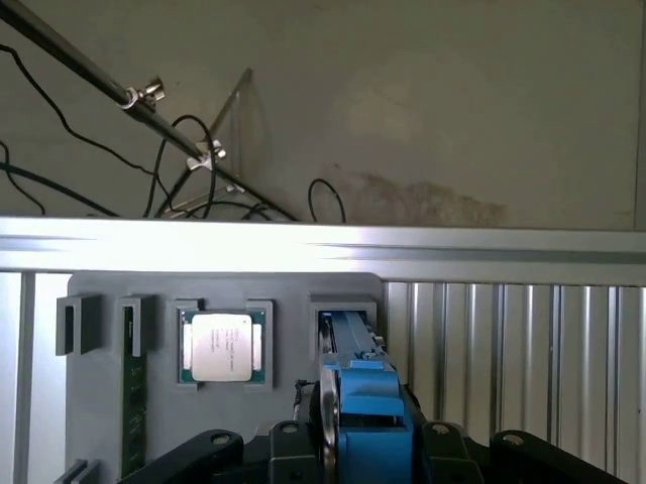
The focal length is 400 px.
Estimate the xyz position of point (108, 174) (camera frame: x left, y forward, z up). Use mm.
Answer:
(598, 1104, 201)

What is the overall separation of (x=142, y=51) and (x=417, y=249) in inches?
45.92

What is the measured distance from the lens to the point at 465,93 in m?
1.142

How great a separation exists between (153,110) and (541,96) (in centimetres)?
111.0

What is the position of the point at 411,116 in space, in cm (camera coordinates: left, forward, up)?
(-25.5, 113.3, 37.3)

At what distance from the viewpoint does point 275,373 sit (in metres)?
0.259

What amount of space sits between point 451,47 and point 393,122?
286 mm

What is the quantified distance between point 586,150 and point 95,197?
1.407 meters

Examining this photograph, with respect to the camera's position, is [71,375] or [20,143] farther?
[20,143]

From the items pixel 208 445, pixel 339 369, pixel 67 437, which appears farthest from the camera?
pixel 67 437

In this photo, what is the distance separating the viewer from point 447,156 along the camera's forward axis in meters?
1.131

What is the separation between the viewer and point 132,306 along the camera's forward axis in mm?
235

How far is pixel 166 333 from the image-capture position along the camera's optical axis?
0.846 ft

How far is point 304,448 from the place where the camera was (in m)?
0.086

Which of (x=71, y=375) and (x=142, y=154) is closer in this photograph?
(x=71, y=375)

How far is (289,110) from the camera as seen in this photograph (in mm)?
1118

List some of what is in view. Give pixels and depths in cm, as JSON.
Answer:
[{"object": "CPU chip", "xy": [222, 347], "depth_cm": 24.5}, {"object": "disk", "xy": [362, 402], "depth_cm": 10.0}, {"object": "green memory stick", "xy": [134, 402], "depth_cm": 24.8}, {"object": "grey fixture", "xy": [102, 388], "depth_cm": 25.6}]

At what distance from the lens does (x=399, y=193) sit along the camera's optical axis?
1.122 meters
